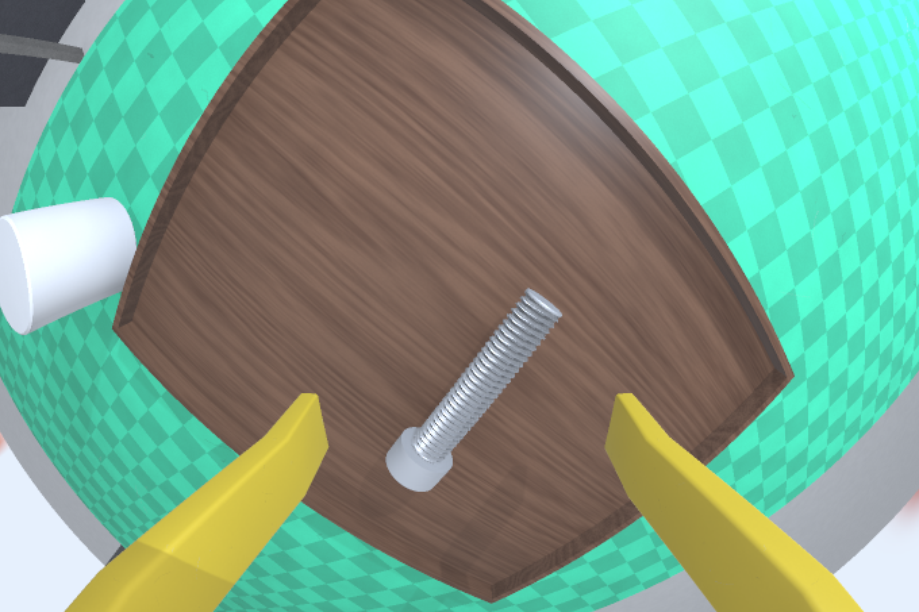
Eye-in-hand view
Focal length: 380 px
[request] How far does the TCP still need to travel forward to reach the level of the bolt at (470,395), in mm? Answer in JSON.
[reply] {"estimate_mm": 13}
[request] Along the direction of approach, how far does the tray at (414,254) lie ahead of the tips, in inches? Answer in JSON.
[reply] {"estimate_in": 1.3}
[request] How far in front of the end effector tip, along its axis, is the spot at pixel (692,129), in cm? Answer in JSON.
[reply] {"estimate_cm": 3.4}
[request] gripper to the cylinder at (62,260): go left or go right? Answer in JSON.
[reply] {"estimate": "left"}
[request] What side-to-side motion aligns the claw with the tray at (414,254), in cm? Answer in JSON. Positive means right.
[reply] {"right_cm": -1.9}
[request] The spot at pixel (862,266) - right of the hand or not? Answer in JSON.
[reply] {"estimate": true}
